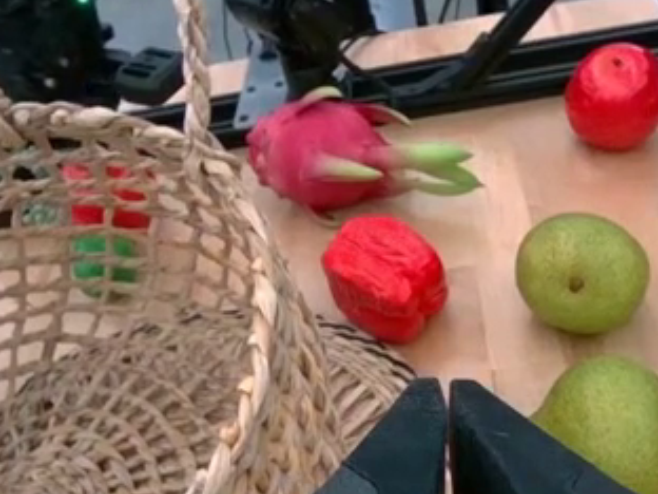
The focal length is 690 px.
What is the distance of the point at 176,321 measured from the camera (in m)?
0.51

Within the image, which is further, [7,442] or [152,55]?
[152,55]

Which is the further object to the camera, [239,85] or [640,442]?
[239,85]

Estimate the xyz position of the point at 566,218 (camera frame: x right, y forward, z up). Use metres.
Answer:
(0.149, 0.421, 0.018)

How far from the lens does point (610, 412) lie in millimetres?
315

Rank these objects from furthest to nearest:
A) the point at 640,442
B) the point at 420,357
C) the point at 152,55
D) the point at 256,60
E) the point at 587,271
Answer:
the point at 256,60 > the point at 152,55 > the point at 420,357 > the point at 587,271 > the point at 640,442

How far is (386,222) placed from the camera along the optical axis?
1.529ft

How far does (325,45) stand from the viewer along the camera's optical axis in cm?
62.9

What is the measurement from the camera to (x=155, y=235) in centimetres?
42.9

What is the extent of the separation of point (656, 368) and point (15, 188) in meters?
0.39

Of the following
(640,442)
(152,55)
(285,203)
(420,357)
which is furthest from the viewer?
(285,203)

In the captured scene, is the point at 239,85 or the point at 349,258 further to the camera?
the point at 239,85

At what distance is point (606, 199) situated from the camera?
0.52 metres

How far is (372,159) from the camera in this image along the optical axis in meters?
0.53

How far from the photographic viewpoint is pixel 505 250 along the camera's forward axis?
1.664 ft

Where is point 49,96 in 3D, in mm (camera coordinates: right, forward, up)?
(-186, 481, 100)

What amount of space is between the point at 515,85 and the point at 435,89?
7.5cm

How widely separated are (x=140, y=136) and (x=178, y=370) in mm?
197

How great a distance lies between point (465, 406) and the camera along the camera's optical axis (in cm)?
9.3

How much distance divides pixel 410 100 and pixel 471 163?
10.0 cm

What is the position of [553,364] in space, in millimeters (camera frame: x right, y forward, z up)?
(144, 423, -75)

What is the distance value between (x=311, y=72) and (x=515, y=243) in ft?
0.86

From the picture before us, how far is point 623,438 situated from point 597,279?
11.6cm
